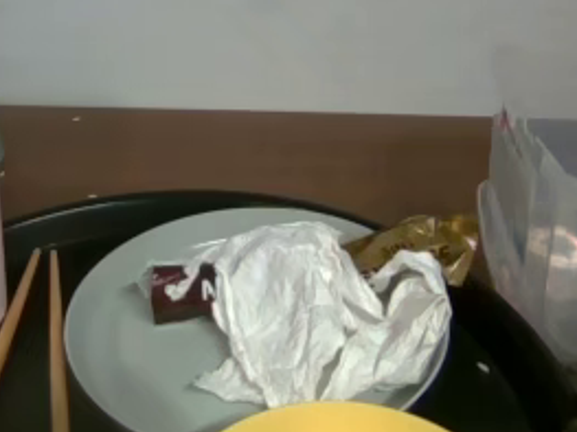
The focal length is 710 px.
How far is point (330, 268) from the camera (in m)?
0.338
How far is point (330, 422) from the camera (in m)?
0.262
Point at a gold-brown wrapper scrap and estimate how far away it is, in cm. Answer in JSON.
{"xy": [442, 235], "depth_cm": 40.8}
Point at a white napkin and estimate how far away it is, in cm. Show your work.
Position in the image: (334, 334)
Edges: (217, 322), (446, 296)
Span in the image = sqrt((446 - 217)^2 + (322 - 296)^2) = 230 px
Physical span: about 10.4 cm
Distance = focal length * physical span / span in the image = 710 * 10.4 / 230 = 32.1 cm
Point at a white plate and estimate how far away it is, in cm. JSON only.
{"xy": [139, 358], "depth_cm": 35.3}
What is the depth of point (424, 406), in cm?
32.2
